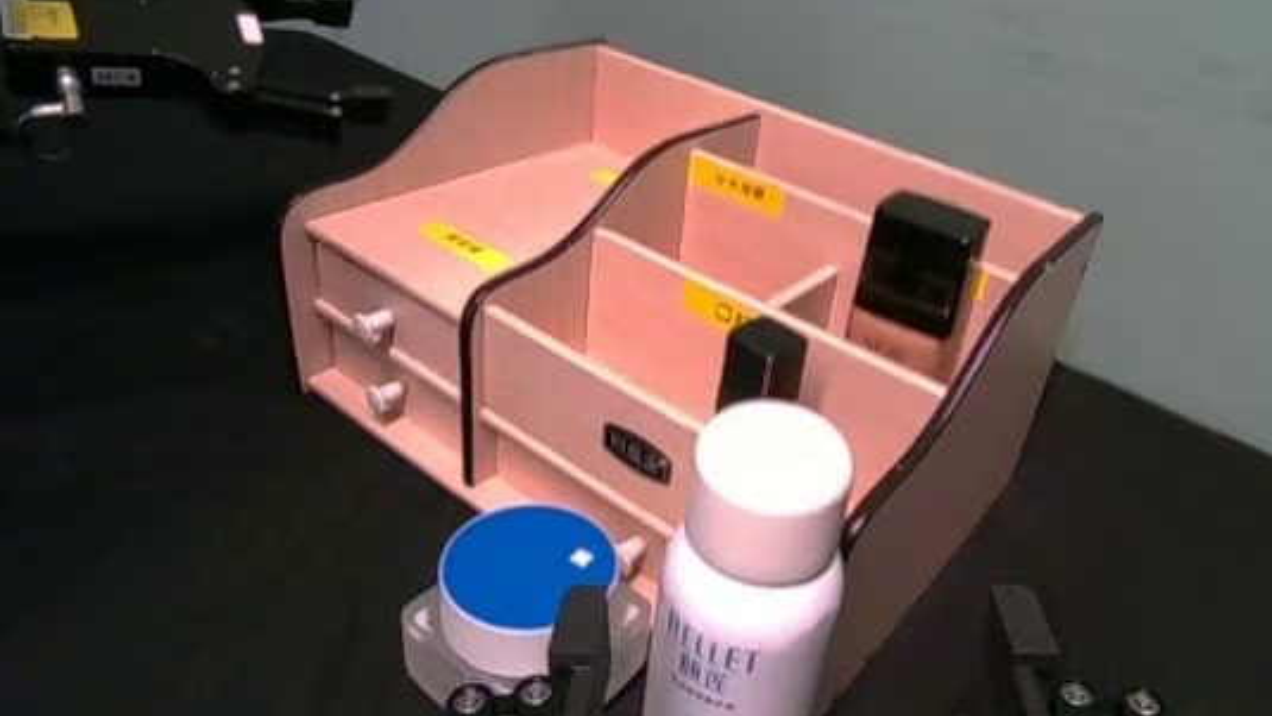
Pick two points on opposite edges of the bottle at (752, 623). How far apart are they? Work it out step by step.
Physical size ≈ 3.9 cm
Edge pixels: (658, 607), (827, 636)
Size in the image = √((827 − 658)² + (636 − 607)²) = 171 px
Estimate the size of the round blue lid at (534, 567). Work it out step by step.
Physical size ≈ 5.2 cm
Edge pixels: (441, 567), (616, 567)
Size in the image = 616 − 441 = 175 px
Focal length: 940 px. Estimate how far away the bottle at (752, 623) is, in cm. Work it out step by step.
Distance from the camera = focal length × physical size / size in the image = 940 × 3.9 / 171 = 21.4 cm
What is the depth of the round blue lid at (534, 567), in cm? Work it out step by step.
Distance from the camera = focal length × physical size / size in the image = 940 × 5.2 / 175 = 27.9 cm
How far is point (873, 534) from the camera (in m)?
0.273
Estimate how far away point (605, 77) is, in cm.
49.6
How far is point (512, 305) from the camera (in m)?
0.353
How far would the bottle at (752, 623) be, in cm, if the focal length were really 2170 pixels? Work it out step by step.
Distance from the camera = focal length × physical size / size in the image = 2170 × 3.9 / 171 = 49.5 cm
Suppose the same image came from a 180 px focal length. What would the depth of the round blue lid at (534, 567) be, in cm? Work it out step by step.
Distance from the camera = focal length × physical size / size in the image = 180 × 5.2 / 175 = 5.3 cm
